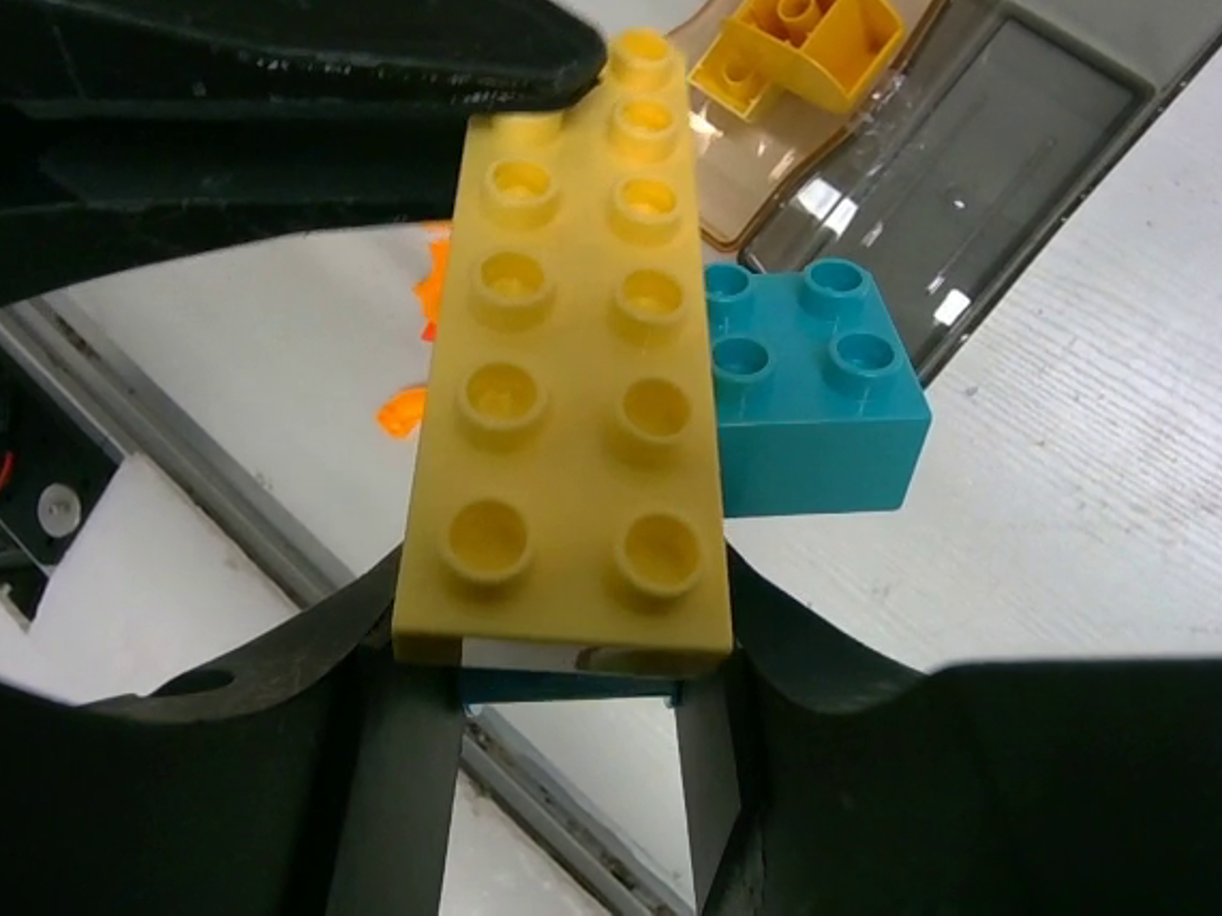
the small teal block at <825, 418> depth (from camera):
12.2 cm
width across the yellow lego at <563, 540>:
3.0 cm
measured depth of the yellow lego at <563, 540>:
8.4 cm
